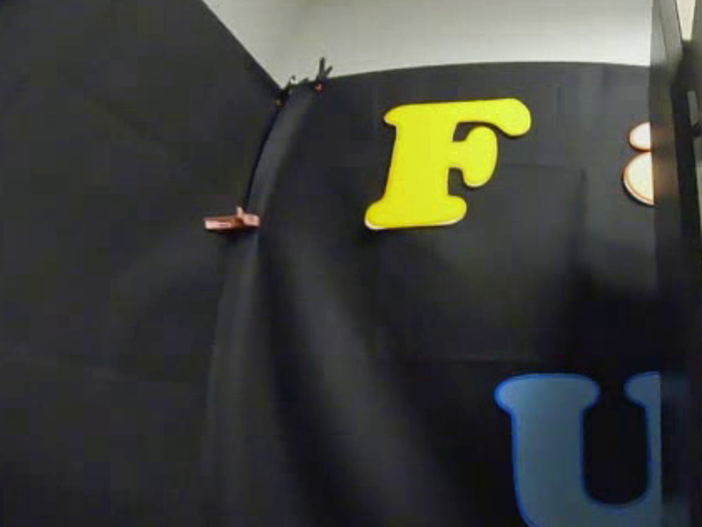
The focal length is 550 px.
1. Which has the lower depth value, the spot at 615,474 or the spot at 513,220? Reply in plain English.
The closer one is the spot at 615,474.
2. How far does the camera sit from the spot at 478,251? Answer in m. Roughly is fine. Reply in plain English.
The spot at 478,251 sits about 0.86 meters away.
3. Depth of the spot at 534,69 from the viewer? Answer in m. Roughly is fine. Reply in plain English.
I'd say 0.99 meters.
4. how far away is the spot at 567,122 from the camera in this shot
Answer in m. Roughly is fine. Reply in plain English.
The camera is 0.91 meters from the spot at 567,122.
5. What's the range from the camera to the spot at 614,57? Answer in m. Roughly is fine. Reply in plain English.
Roughly 0.93 meters from the viewpoint.
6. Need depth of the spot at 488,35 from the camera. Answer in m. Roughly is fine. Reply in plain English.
Close to 1.07 meters.
